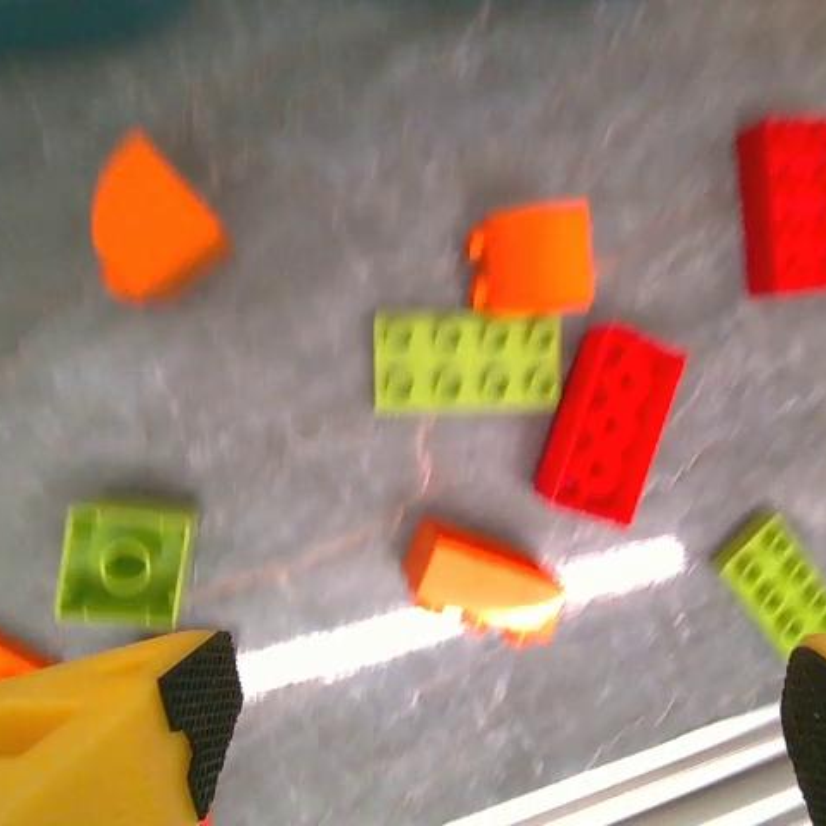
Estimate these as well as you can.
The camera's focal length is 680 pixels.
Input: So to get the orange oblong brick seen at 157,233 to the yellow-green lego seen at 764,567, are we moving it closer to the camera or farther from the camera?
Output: farther
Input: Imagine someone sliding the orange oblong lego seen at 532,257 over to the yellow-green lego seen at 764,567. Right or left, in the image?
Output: right
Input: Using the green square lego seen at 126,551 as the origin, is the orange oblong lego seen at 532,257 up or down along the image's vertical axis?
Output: up
